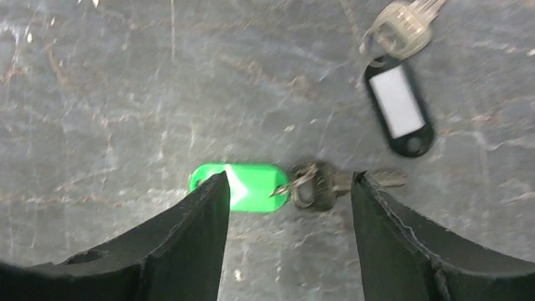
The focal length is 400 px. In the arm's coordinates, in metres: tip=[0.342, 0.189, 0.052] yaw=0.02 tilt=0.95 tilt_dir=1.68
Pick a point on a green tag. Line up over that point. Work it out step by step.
Green tag: pixel (253, 179)
Spot straight below the gripper: (301, 177)
Error right in the image ≈ -0.022 m
Error up in the image ≈ -0.001 m
Image right, in the arm's axes = (cos(yaw), sin(yaw)) = (cos(0.02), sin(0.02)) = (1.000, 0.020)
Image up, in the arm's axes = (-sin(yaw), cos(yaw)) = (-0.020, 1.000)
Move = error right × image right + error up × image up = -0.022 × (1.000, 0.020) + (-0.001) × (-0.020, 1.000) = (-0.022, -0.001) m
New position = tip + move = (0.342, 0.189) + (-0.022, -0.001) = (0.320, 0.188) m
Distance to move = √((-0.022)² + (-0.001)²) = 0.022 m
Lined up before moving (within 0.02 m)? 0.022 ≥ 0.02, so no
